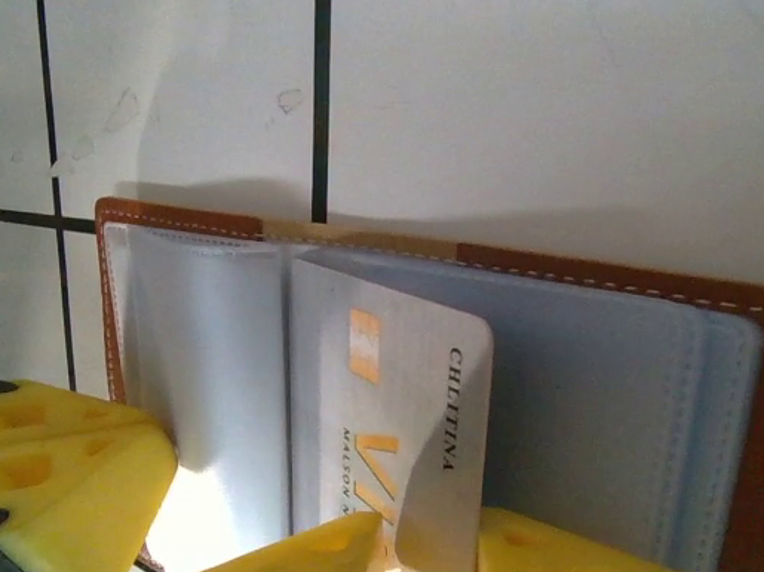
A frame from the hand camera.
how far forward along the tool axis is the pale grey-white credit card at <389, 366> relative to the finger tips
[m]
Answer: ~0.013 meters
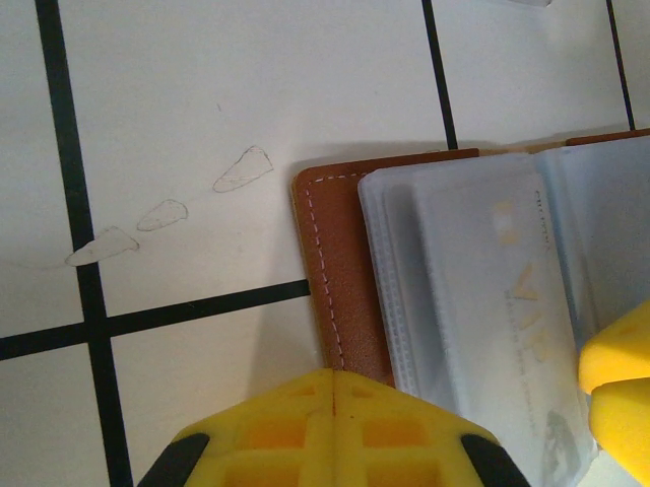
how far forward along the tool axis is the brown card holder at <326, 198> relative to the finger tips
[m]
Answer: ~0.023 meters
